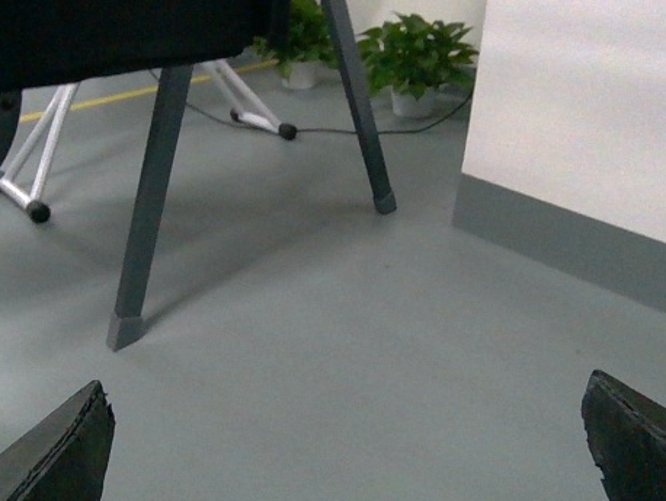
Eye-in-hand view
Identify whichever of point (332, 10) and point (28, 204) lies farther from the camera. point (28, 204)
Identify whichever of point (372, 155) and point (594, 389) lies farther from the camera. point (372, 155)
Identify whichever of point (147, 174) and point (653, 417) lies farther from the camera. point (147, 174)
